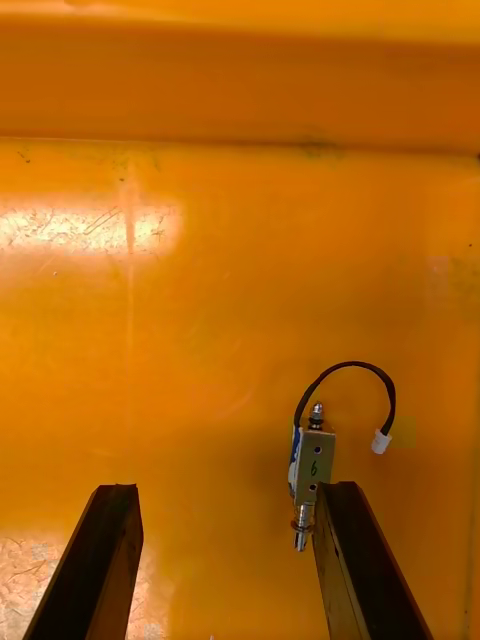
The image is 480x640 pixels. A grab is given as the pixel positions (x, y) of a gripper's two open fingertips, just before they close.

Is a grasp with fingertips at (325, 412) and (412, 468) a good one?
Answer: No

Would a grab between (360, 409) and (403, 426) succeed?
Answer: Yes

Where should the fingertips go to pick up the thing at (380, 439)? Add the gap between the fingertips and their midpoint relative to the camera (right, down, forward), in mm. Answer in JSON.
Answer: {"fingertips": [[352, 407], [410, 431]], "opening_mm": 27, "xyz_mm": [64, 46, 165]}

